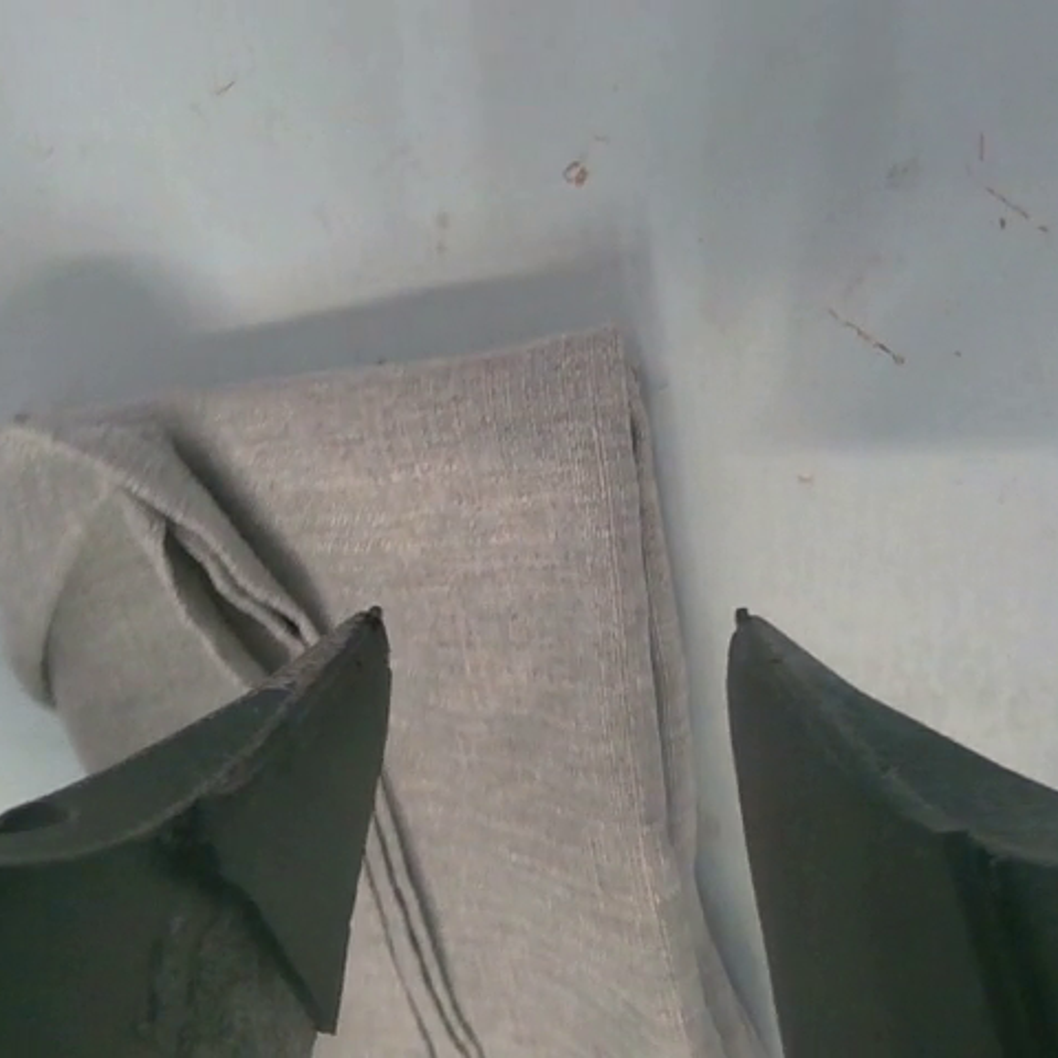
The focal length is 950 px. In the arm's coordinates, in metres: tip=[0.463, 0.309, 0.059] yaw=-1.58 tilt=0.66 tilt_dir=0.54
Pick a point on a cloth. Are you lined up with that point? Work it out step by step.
Cloth: at (424, 490)
Where the gripper would land, going straight down: (630, 555)
Error right in the image ≈ -0.044 m
Error up in the image ≈ 0.008 m
Image right, in the arm's axes = (cos(yaw), sin(yaw)) = (cos(-1.58), sin(-1.58)) = (-0.009, -1.000)
Image up, in the arm's axes = (-sin(yaw), cos(yaw)) = (1.000, -0.009)
Move = error right × image right + error up × image up = -0.044 × (-0.009, -1.000) + 0.008 × (1.000, -0.009) = (0.008, 0.044) m
Goal = tip + move = (0.463, 0.309) + (0.008, 0.044) = (0.471, 0.353) m
Distance to move = √(0.008² + 0.044²) = 0.045 m
Lined up (within 0.02 m)? 0.045 ≥ 0.02, so no
